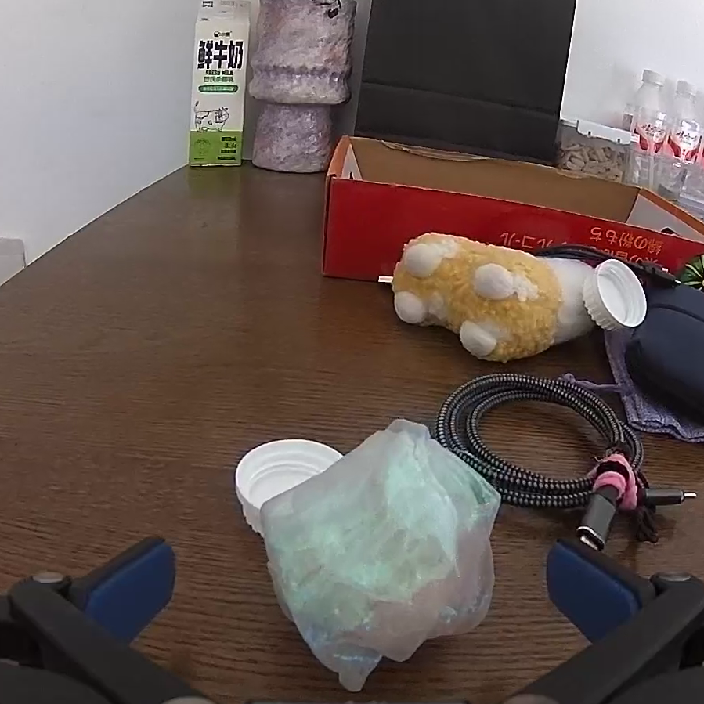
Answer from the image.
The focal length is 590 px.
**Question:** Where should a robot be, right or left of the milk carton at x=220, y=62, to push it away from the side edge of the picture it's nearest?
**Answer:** Left

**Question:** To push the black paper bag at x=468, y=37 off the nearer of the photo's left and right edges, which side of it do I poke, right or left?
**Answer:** Left

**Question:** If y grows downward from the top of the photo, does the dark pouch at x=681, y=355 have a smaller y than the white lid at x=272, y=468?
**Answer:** Yes

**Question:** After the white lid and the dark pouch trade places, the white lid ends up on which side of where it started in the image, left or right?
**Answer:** Right

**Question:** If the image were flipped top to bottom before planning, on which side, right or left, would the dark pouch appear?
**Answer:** Right

